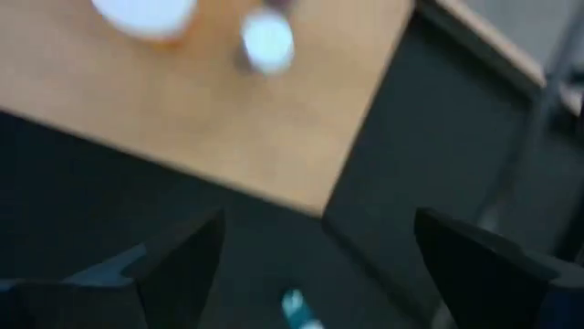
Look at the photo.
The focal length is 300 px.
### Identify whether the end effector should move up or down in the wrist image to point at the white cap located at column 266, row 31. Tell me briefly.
It's up.

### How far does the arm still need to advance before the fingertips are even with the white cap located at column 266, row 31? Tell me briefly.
Looks like 7.2 cm.

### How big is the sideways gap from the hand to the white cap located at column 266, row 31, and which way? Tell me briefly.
2.5 cm left, approximately.

